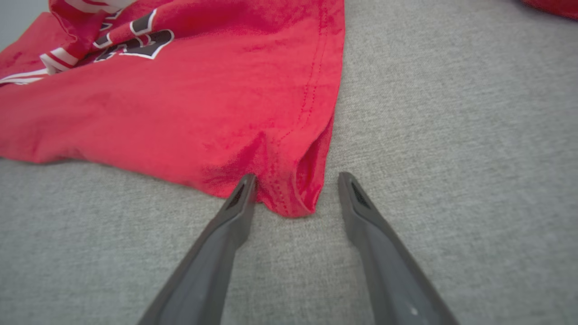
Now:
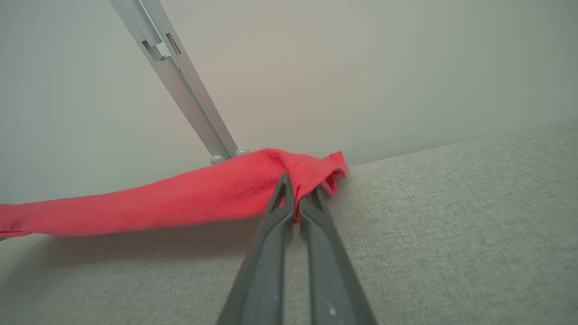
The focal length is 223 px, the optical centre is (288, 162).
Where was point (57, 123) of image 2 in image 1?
out of view
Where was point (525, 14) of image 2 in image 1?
out of view
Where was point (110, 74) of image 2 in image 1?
out of view
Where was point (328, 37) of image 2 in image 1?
out of view
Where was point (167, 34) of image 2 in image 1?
out of view
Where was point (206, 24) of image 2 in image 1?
out of view
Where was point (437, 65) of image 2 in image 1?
out of view
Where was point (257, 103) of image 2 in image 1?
out of view
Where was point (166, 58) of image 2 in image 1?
out of view
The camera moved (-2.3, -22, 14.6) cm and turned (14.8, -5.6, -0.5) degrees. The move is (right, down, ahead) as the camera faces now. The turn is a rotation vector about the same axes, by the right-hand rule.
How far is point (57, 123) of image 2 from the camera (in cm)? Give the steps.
Match in image 1: out of view, so can't triangulate
Depth by eye ~ 48.9 cm
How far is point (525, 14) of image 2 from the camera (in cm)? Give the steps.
Match in image 1: out of view, so can't triangulate
Depth by eye ~ 34.6 cm
